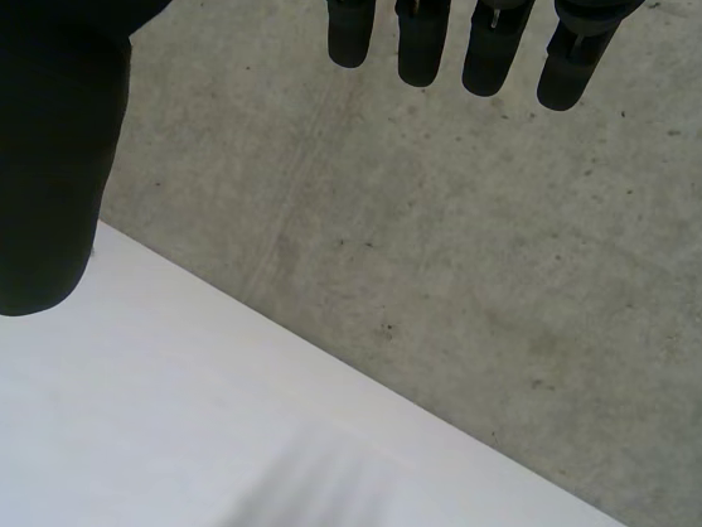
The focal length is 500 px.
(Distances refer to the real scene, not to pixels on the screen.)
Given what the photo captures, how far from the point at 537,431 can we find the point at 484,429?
0.217ft

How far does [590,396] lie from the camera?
63.4 centimetres

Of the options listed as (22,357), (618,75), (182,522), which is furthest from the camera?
(618,75)

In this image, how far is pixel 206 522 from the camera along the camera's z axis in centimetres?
33.4

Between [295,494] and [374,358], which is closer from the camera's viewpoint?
[295,494]

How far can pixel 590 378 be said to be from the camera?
0.632 metres

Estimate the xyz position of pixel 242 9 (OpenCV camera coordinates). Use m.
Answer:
(-0.156, -0.367, 0.704)

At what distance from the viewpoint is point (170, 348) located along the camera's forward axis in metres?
0.526

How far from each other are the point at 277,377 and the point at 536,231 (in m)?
0.365

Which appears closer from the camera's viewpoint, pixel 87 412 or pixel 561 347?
pixel 87 412

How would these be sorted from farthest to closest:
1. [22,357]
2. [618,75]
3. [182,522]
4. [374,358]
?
[374,358], [618,75], [22,357], [182,522]

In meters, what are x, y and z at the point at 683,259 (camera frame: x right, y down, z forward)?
(0.388, -0.005, 0.592)

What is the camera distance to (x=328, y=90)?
683 millimetres

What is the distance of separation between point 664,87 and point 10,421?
2.358ft

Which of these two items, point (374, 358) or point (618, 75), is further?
point (374, 358)

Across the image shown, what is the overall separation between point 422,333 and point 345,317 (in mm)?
110

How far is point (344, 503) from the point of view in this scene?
0.420 m

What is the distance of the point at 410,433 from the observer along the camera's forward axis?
1.972 ft

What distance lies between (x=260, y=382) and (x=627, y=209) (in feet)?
1.557

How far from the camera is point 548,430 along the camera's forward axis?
65.1cm

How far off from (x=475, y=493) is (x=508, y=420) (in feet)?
0.497

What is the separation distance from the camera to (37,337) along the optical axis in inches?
17.14

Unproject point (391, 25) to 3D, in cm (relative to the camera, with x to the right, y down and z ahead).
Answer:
(5.3, -31.3, 65.3)
